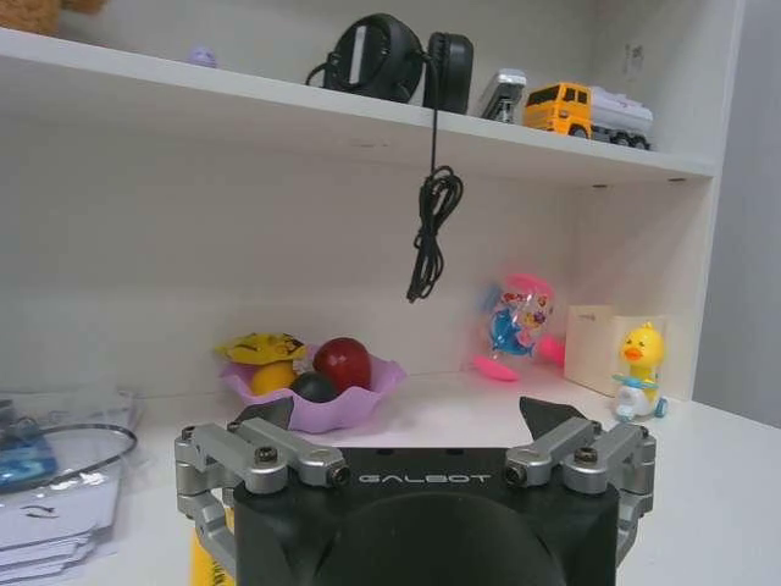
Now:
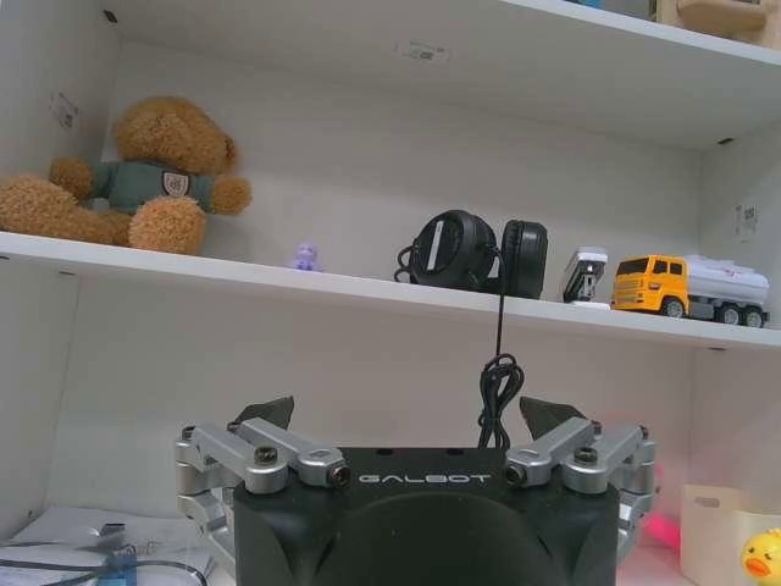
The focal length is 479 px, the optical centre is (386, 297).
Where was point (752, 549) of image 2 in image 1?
[629, 341]
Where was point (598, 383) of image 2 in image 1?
[500, 223]
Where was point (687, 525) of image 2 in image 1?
[572, 338]
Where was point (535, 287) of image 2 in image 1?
[461, 106]
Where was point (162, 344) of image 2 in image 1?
[17, 193]
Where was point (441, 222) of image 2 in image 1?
[362, 28]
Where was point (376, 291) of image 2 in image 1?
[301, 98]
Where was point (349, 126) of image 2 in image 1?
out of view
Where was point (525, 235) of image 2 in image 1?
[452, 47]
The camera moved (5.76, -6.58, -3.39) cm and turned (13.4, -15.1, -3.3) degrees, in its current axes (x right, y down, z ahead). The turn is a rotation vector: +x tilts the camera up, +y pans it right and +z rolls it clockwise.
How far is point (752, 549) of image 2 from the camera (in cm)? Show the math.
Match in image 1: (629, 341)
Lens distortion: small
Corrected for the turn = (629, 341) rotated by (-13.4, 15.1, 3.3) degrees = (833, 504)
Parallax in x = 833 - 752 = 81 px
Pixels from centre = 833 - 386 = 447 px
Depth = (focal length * move right - pixels from centre * move ahead) / parallax = (479 * 5.76 - 447 * (-3.39)) / 81 = (2759.04 - (-1515.33)) / 81 = 4274.37 / 81 = 52.8 cm
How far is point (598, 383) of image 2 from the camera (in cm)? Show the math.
Match in image 1: (500, 223)
Lens distortion: small
Corrected for the turn = (500, 223) rotated by (-13.4, 15.1, 3.3) degrees = (646, 346)
Parallax in x = 646 - 598 = 48 px
Pixels from centre = 646 - 386 = 260 px
Depth = (focal length * move right - pixels from centre * move ahead) / parallax = (479 * 5.76 - 260 * (-3.39)) / 48 = (2759.04 - (-881.4)) / 48 = 3640.44 / 48 = 75.8 cm
